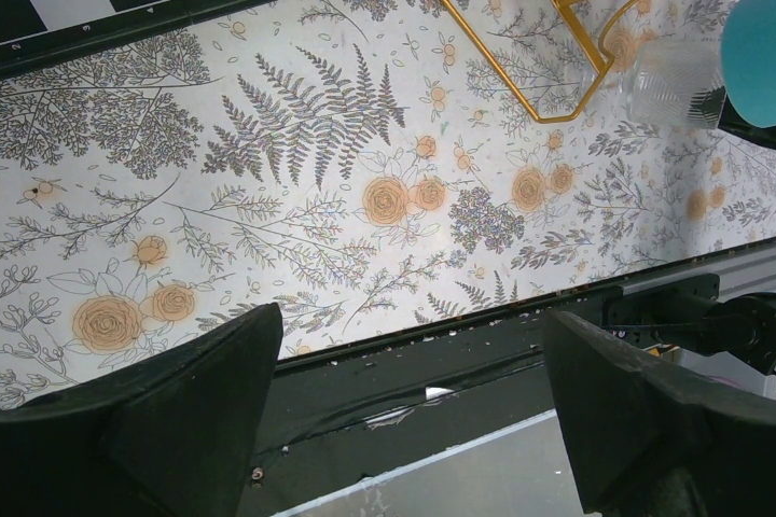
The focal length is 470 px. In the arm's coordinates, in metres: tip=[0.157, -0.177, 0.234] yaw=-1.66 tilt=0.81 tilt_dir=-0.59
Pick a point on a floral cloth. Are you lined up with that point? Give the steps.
Floral cloth: at (290, 155)
Where the gripper would land if it went straight down: (277, 238)
Gap right in the picture: about 0.012 m
Gap up in the picture: about 0.061 m
Picture right, in the arm's axes = (cos(yaw), sin(yaw)) = (cos(-1.66), sin(-1.66)) = (-0.089, -0.996)
Picture up, in the arm's axes = (-sin(yaw), cos(yaw)) = (0.996, -0.089)
Move = gap right * picture right + gap up * picture up = 0.012 * (-0.089, -0.996) + 0.061 * (0.996, -0.089) = (0.060, -0.017) m
New position = tip + move = (0.157, -0.177) + (0.060, -0.017) = (0.217, -0.194) m
Length of the move = sqrt(0.060^2 + (-0.017)^2) = 0.062 m
Lined up (within 0.02 m)? 0.062 >= 0.02, so no
